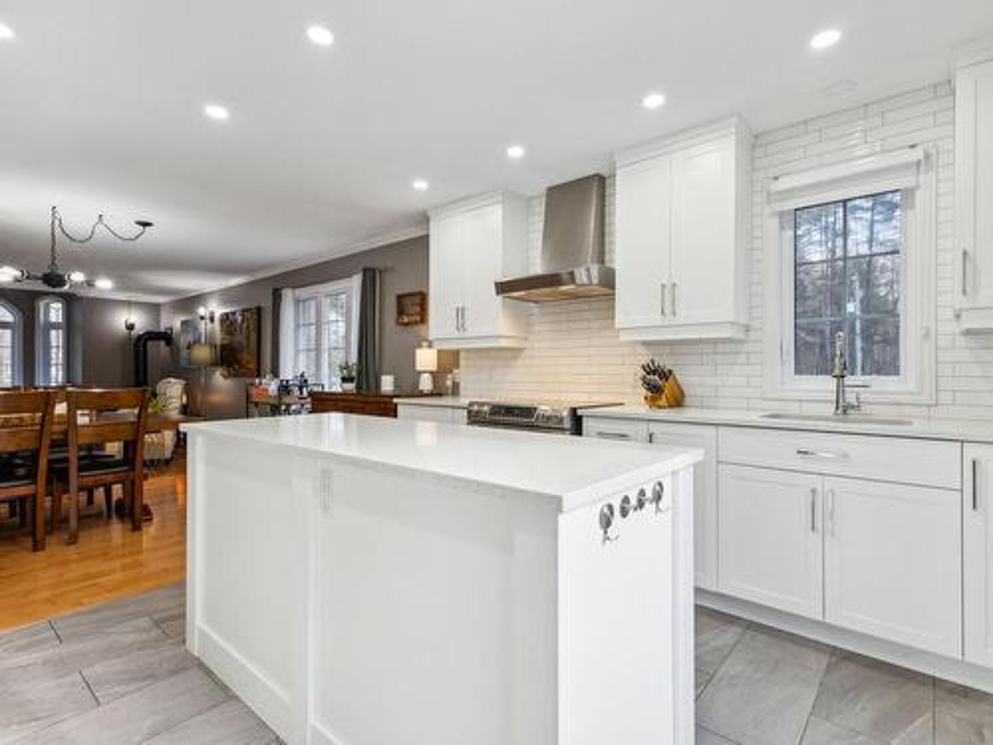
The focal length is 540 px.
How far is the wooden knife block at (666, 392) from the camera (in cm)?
326.2
